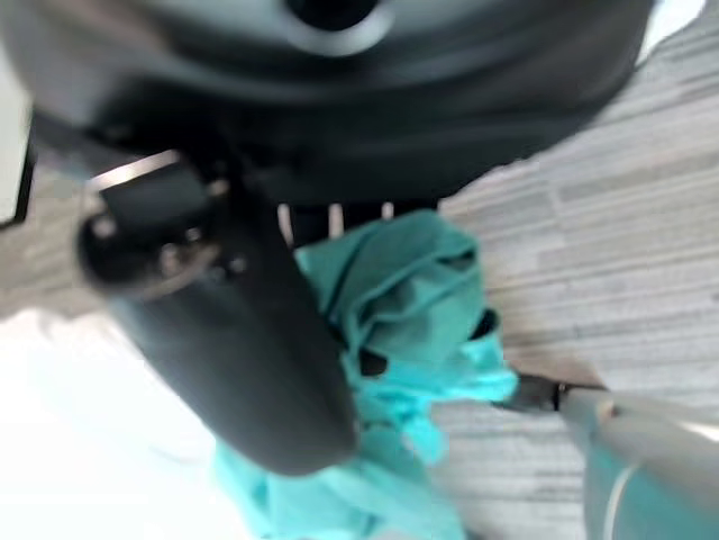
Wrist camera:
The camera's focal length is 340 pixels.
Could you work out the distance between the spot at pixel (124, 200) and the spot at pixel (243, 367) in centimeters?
3.3 centimetres
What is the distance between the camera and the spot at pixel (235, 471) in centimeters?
11.2 centimetres
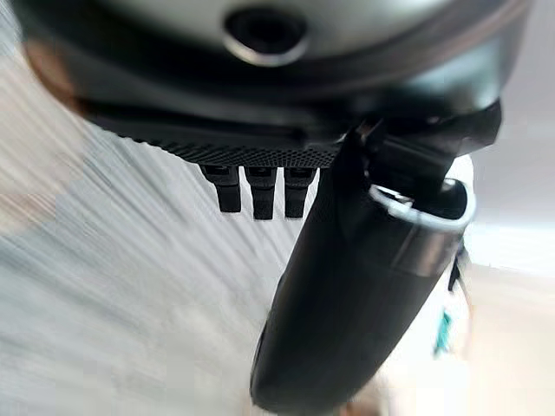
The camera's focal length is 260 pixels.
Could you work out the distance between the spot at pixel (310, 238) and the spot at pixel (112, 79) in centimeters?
5.0 centimetres
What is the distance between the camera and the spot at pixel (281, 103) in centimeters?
5.3 centimetres
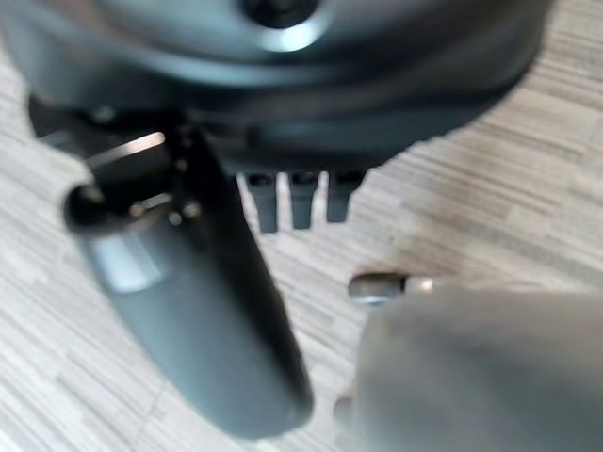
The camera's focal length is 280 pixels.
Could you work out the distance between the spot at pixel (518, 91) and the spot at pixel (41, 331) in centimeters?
130.7 centimetres
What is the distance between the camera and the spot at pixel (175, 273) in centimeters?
5.5 centimetres
